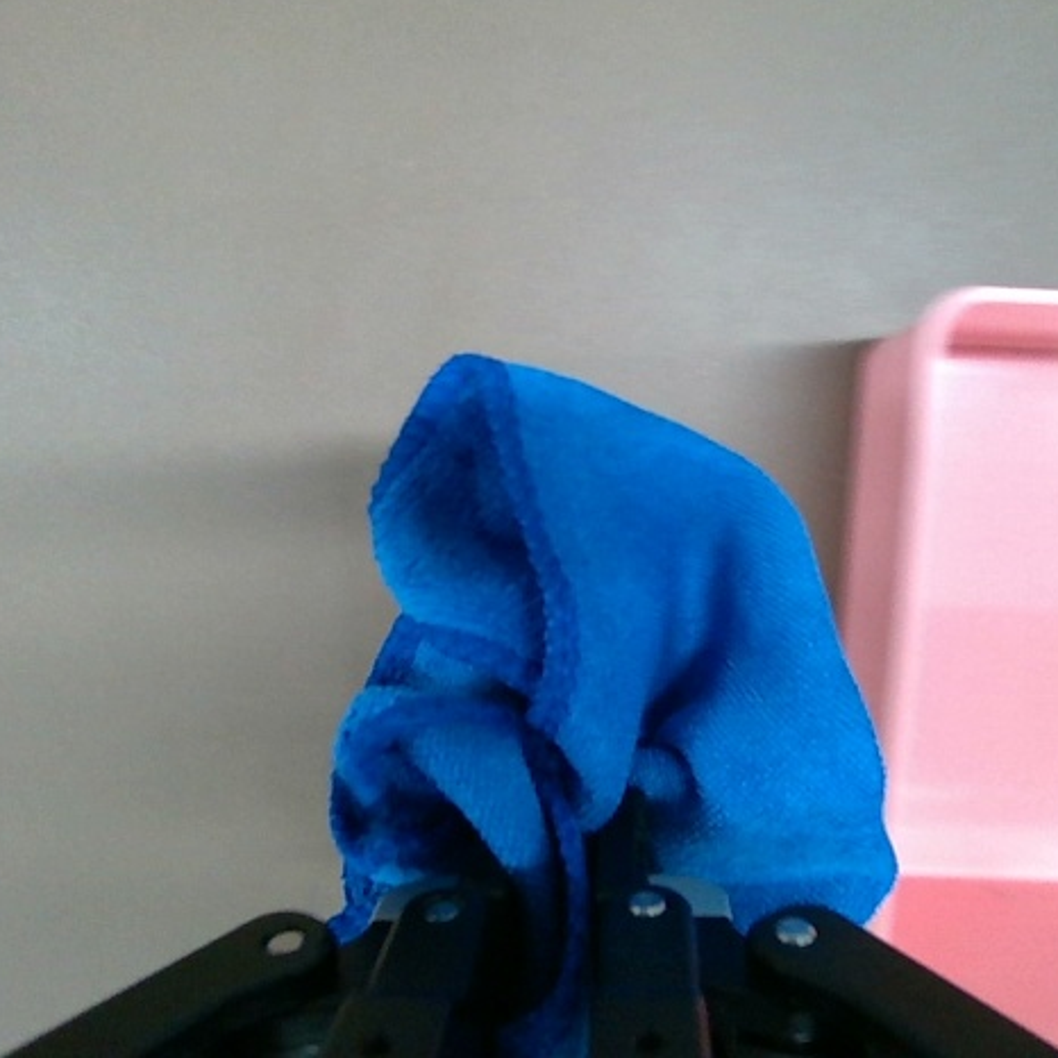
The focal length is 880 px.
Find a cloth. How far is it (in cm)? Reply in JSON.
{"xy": [614, 625], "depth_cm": 15.1}
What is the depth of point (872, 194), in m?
0.32
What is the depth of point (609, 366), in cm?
33.3
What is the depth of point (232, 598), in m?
0.35
